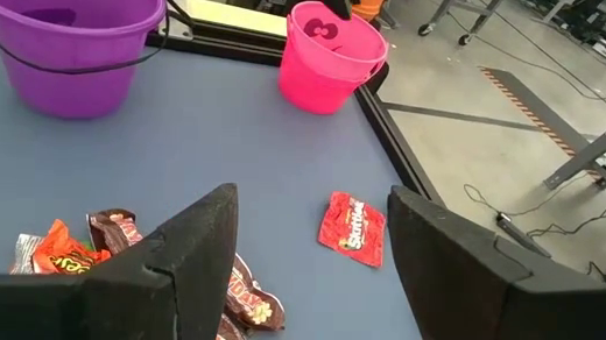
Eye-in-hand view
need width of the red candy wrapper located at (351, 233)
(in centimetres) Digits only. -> 7.2
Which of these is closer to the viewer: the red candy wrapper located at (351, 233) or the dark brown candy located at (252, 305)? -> dark brown candy
